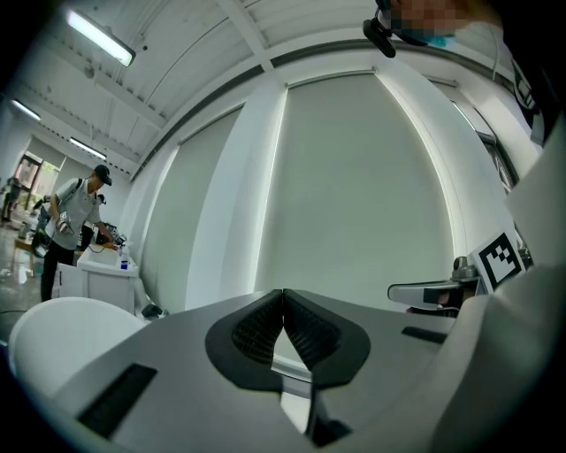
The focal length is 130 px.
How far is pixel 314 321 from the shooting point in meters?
0.07

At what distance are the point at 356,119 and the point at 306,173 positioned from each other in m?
0.45

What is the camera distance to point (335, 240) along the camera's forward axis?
49.5 centimetres

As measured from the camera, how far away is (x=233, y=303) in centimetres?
8.1

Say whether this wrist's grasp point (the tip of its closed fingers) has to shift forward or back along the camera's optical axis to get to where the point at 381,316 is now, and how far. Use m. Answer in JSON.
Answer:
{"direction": "back", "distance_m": 0.055}

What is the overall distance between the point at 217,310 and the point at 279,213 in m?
0.56

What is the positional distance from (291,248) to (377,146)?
623mm

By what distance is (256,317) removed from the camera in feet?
0.24

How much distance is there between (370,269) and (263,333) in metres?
0.47

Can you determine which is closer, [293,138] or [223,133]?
[293,138]

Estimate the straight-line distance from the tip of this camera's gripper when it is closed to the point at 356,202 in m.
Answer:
0.50

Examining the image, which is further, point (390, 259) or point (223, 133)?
point (223, 133)

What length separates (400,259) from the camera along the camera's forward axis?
372 millimetres

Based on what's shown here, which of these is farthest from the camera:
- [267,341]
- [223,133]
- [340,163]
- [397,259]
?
[223,133]

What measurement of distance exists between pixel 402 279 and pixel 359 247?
0.20m

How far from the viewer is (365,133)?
533 millimetres

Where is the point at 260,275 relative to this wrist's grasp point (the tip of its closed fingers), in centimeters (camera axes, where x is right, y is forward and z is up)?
(-10.8, 46.5, -17.4)

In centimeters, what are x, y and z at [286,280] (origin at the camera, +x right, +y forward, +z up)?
(1.7, 52.8, -22.8)

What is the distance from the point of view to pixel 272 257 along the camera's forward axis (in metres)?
0.58

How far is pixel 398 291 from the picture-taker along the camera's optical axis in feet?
0.46

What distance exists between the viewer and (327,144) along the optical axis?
602mm

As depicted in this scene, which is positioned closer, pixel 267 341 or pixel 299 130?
pixel 267 341

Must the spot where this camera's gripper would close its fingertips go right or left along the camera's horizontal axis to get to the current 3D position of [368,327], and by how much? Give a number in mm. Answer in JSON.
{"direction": "right", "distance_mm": 35}

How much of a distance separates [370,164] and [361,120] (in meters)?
0.32

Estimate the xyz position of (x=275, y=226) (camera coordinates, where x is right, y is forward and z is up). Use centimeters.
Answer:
(-3.3, 60.7, -0.4)

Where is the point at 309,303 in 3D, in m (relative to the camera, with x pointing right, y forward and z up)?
(0.017, 0.080, -0.052)

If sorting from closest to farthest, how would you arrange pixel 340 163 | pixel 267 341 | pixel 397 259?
pixel 267 341 → pixel 397 259 → pixel 340 163
